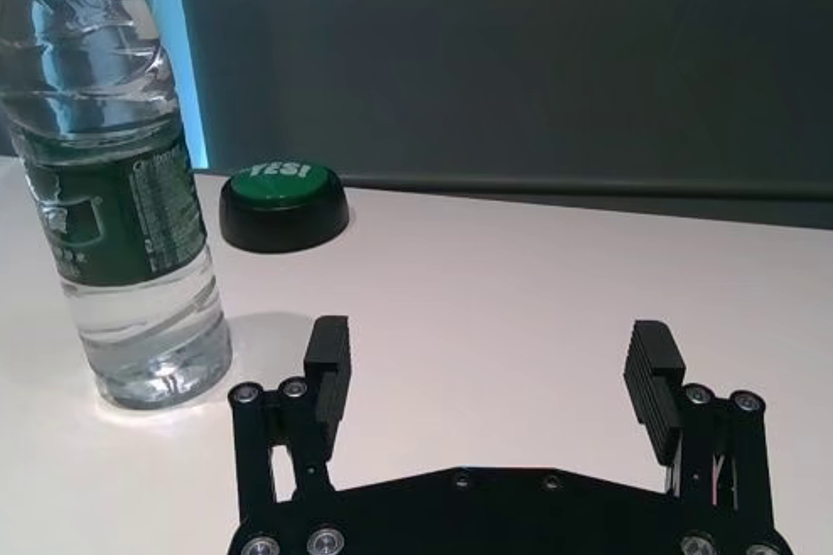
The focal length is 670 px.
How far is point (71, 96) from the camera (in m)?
0.232
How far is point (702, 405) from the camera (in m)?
0.142
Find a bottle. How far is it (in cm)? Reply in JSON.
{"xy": [80, 71], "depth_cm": 23.0}
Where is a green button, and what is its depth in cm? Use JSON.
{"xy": [275, 184], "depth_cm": 42.6}
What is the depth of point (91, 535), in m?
0.244
